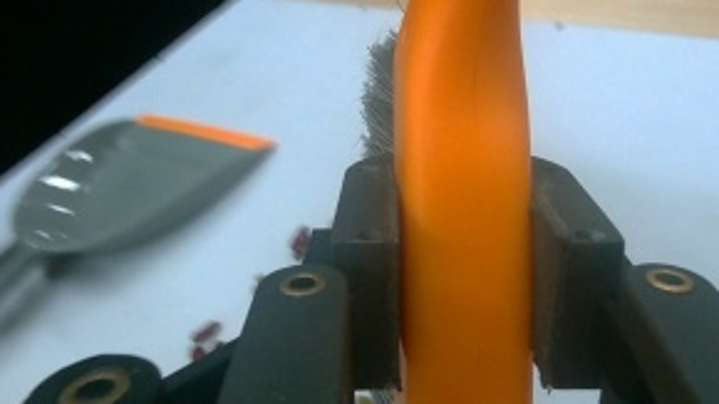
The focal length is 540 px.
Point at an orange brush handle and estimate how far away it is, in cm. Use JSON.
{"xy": [462, 137], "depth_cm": 8.2}
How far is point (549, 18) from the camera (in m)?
0.413
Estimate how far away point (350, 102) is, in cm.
40.5
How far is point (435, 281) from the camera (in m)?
0.084
